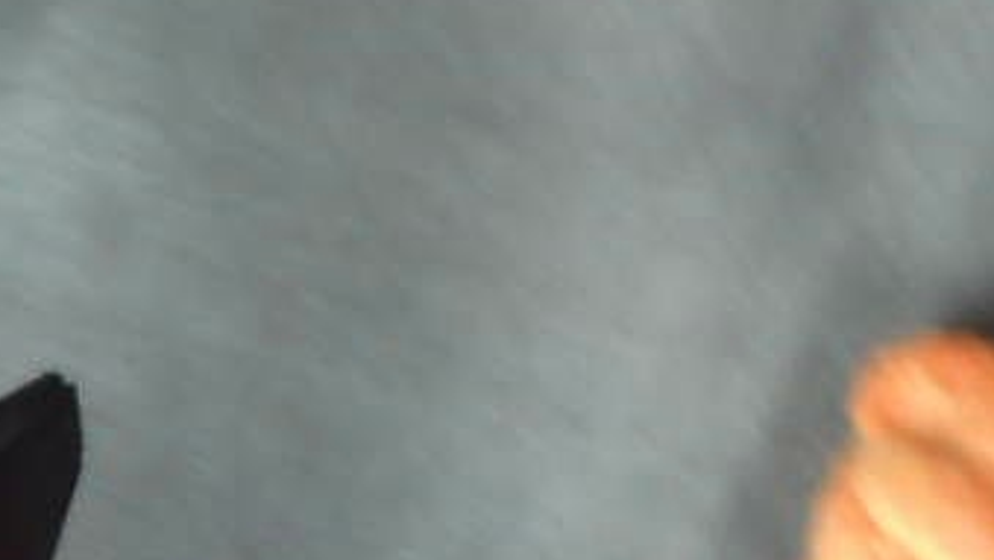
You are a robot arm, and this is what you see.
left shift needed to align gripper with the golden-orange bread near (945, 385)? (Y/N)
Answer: N.
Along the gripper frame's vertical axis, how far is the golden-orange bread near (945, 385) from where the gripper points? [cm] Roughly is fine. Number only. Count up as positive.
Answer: -6
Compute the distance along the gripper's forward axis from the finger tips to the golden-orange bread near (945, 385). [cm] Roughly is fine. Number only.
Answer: 9
